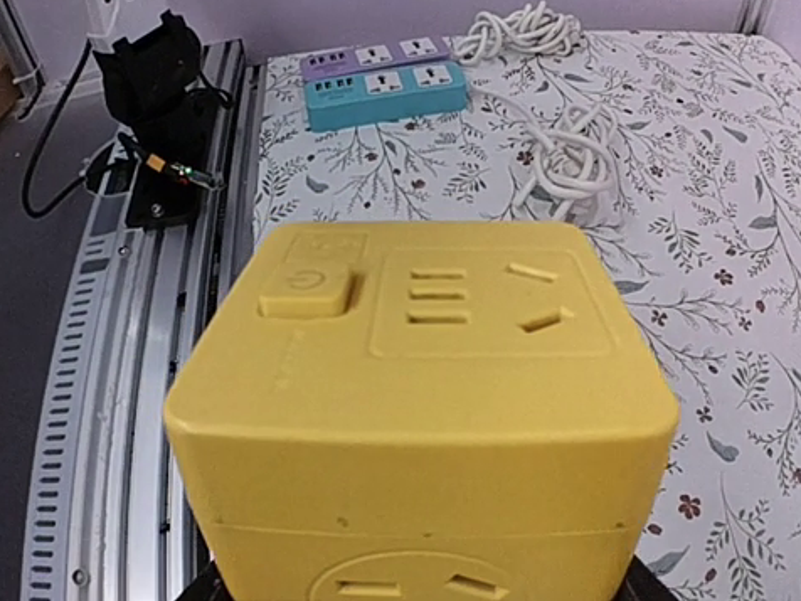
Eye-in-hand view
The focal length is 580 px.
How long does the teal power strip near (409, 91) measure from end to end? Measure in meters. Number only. 0.153
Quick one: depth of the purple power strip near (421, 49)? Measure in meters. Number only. 0.579
